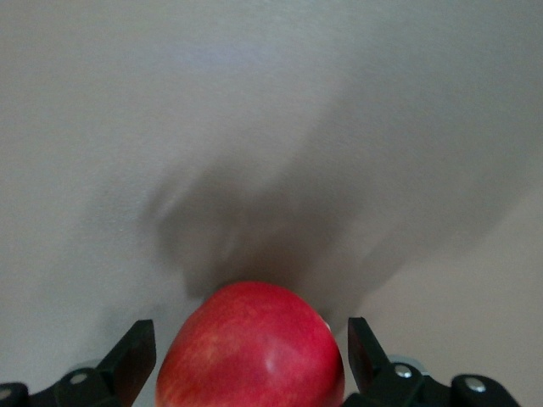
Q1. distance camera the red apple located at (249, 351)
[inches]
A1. 4 in

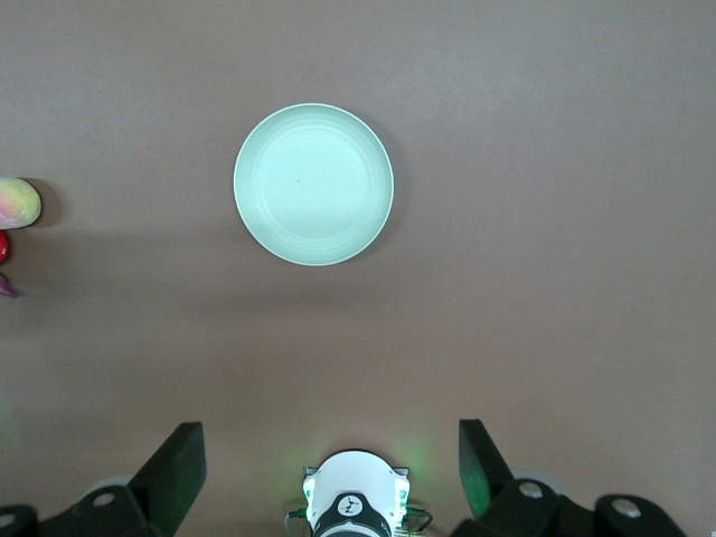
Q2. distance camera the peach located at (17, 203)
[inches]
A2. 24 in

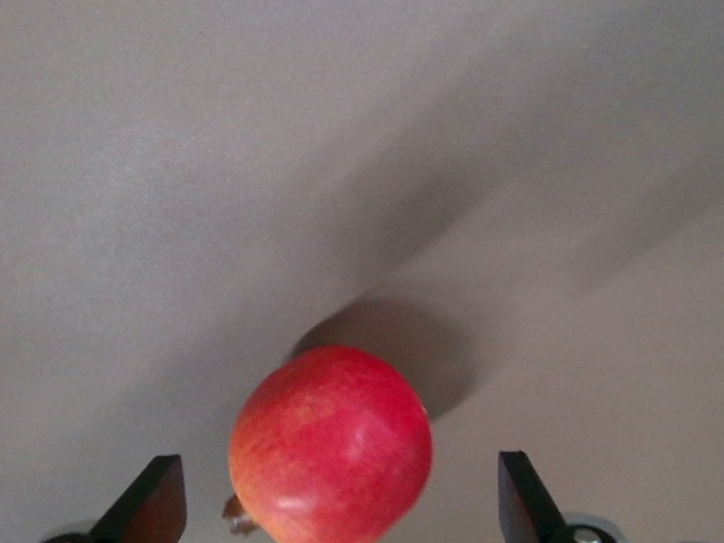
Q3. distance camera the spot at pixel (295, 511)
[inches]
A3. 7 in

